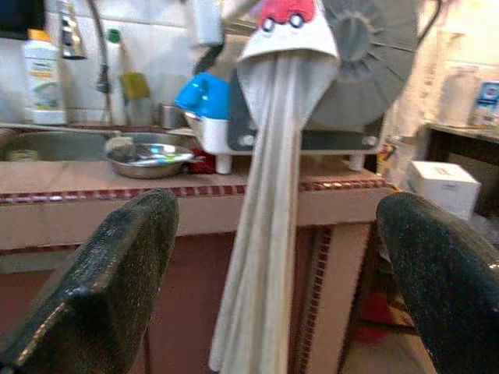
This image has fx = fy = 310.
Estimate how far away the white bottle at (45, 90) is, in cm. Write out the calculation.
Physical size ≈ 22.5 cm
Edges: (38, 29), (49, 124)
Apparent size = sqrt((49 - 38)^2 + (124 - 29)^2) = 96 px
Distance = focal length * physical size / apparent size = 310 * 22.5 / 96 = 72.7 cm
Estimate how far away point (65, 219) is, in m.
0.419
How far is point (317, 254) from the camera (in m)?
0.609
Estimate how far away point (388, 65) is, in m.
0.460
